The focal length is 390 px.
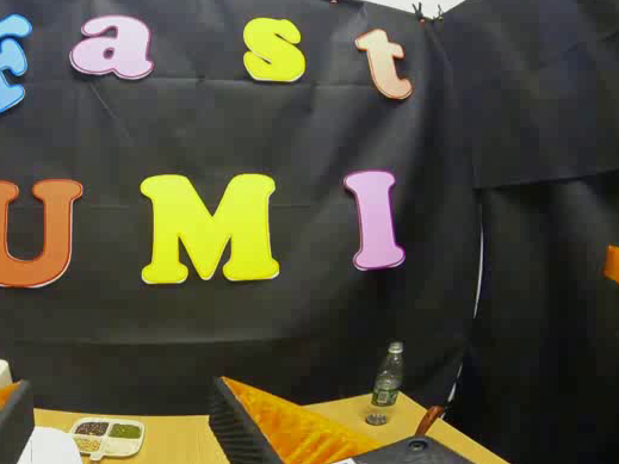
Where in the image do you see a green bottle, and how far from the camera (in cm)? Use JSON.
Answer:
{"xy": [387, 378], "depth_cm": 76.1}

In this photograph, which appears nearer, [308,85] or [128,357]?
[128,357]

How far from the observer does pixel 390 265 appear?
42.64 inches

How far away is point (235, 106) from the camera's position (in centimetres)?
94.7

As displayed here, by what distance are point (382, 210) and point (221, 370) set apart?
0.646m

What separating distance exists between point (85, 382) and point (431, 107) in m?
1.384

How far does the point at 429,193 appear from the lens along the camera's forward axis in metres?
1.168

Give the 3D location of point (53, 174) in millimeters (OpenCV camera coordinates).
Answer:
(-601, -160, 744)

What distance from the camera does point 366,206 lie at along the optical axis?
106.3 centimetres

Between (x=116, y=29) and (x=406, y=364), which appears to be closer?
(x=116, y=29)

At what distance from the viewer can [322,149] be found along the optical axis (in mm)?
1040

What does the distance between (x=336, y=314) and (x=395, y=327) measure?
0.225m

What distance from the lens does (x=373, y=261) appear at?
3.464 feet

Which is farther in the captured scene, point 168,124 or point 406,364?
point 406,364

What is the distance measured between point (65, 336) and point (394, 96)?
1.230 m

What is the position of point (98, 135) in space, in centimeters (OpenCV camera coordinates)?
(-50.2, -27.7, 79.7)

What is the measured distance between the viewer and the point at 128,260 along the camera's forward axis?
82.2 centimetres

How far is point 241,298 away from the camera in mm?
934
